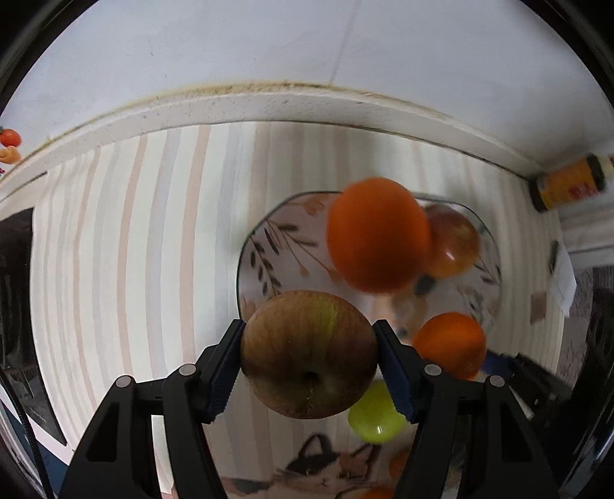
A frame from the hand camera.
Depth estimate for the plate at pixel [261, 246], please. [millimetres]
190

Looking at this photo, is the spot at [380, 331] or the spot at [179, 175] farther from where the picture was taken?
spot at [179, 175]

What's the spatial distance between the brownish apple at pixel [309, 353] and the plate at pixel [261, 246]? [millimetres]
120

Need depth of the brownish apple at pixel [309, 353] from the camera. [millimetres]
88

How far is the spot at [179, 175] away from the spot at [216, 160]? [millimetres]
42

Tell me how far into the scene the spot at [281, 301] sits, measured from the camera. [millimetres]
100

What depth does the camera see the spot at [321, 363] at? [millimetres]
89

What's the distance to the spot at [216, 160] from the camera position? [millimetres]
208

